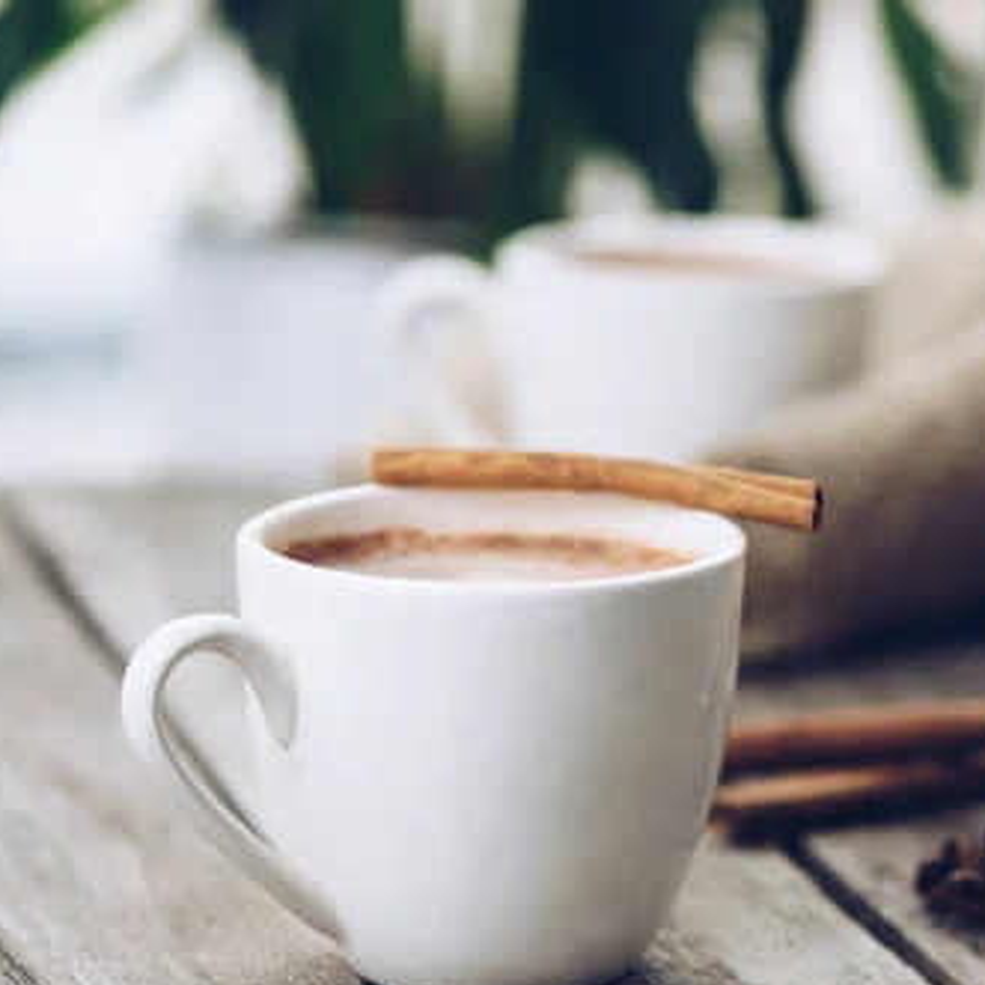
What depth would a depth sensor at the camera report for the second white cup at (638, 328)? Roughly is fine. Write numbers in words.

eighty centimetres

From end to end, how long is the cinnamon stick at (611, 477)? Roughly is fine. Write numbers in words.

eight centimetres

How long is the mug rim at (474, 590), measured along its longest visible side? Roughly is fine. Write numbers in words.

eight centimetres

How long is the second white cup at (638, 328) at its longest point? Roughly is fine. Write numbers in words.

eleven centimetres

